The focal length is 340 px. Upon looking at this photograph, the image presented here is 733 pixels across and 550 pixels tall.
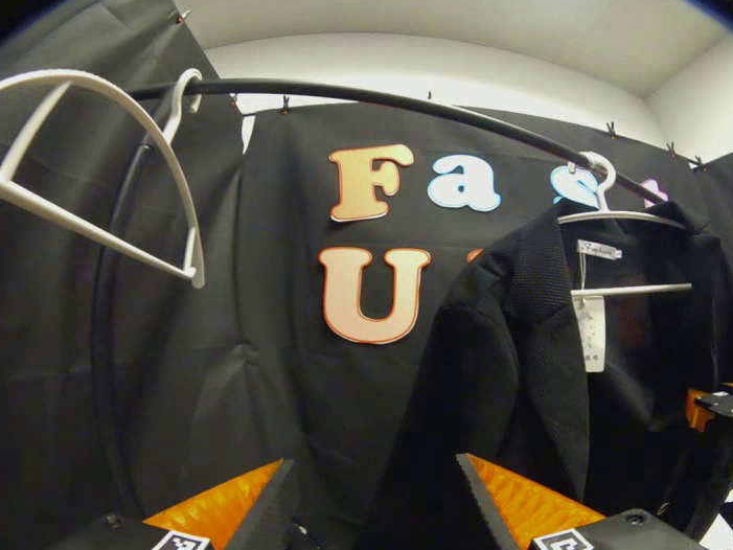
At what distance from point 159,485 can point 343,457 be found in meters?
0.555

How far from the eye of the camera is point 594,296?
0.294 meters

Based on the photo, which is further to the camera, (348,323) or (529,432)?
(348,323)

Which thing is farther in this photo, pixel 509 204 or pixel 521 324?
pixel 509 204

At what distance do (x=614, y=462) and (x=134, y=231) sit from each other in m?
0.932

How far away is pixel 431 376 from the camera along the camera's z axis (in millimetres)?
341

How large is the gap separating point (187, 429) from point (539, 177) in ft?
4.392

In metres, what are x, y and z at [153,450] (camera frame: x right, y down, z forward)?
(-0.518, 0.451, 0.570)

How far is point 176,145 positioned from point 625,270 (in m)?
0.996

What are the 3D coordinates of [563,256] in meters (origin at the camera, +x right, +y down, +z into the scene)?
(0.192, -0.025, 0.288)

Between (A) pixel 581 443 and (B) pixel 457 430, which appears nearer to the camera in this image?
(A) pixel 581 443

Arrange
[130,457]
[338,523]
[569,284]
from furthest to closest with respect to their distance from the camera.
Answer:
[338,523] → [130,457] → [569,284]

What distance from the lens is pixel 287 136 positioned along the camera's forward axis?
3.578 ft

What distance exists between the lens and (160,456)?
583mm

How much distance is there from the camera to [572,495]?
199mm

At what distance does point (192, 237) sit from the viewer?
12.08 inches

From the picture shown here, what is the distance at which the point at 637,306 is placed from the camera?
27.1cm

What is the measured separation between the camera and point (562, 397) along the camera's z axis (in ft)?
0.799

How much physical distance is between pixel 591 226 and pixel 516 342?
0.594 feet

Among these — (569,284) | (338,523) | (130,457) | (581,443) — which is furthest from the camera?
(338,523)

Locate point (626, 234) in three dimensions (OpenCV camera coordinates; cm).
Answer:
(30.4, -6.5, 30.5)

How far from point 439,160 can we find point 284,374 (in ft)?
2.957

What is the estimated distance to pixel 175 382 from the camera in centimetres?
69.5
